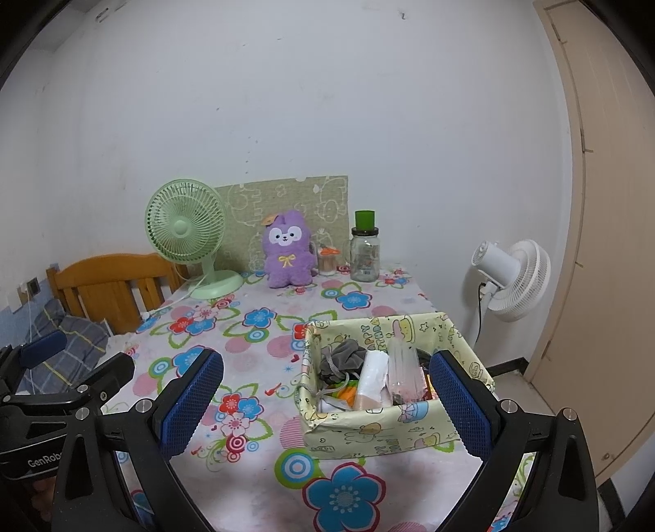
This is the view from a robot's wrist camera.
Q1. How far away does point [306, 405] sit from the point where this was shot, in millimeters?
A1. 208 mm

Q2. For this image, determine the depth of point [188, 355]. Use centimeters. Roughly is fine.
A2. 42 cm

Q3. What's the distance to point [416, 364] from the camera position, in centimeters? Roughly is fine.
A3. 28 cm

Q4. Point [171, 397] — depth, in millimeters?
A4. 70 mm

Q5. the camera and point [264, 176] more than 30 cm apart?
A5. Yep

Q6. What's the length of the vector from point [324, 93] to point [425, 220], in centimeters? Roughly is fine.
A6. 52 cm

